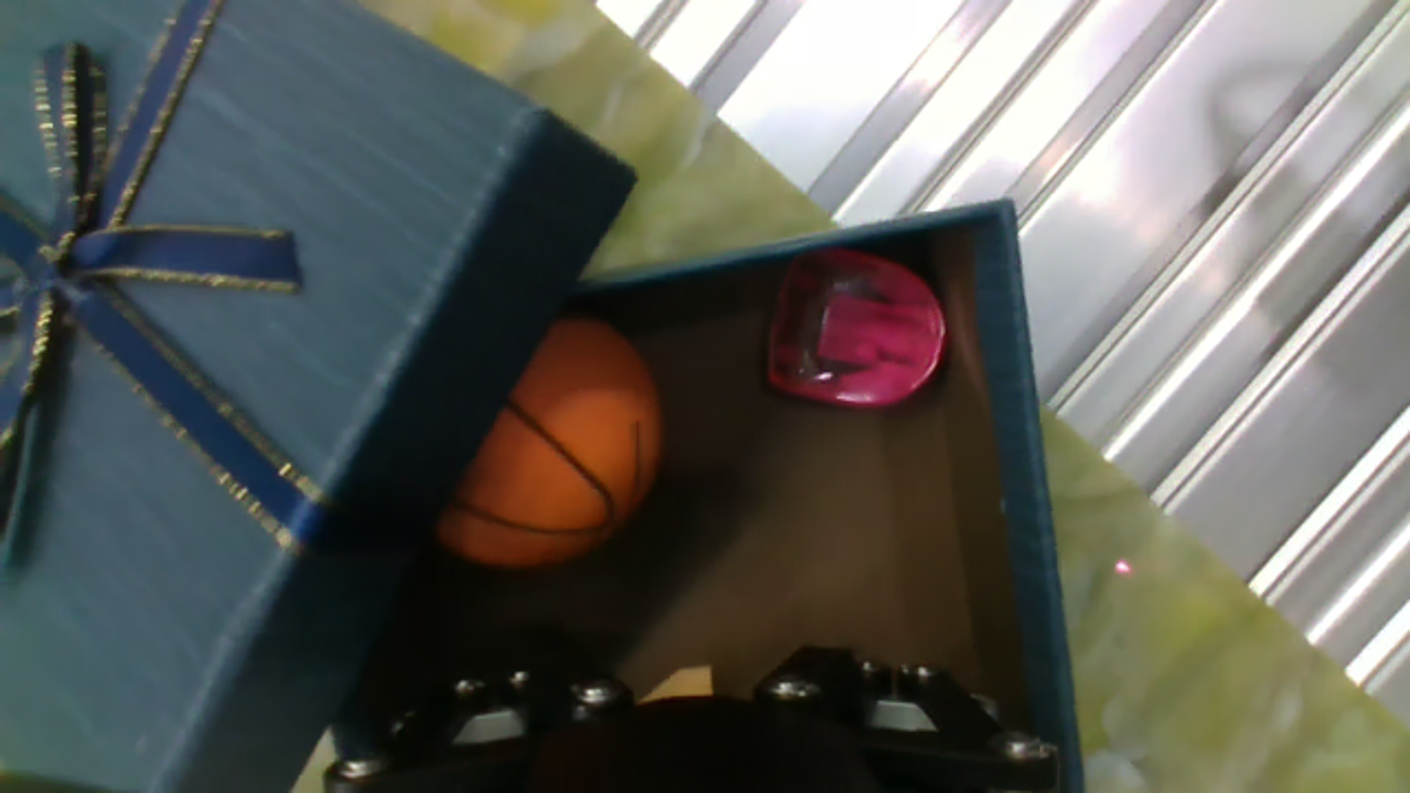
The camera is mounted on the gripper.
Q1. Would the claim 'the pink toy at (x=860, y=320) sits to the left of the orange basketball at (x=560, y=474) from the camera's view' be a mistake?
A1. yes

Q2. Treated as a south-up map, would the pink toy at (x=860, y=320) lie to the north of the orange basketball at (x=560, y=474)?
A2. no

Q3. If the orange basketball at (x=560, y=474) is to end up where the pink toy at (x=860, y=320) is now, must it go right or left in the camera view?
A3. right

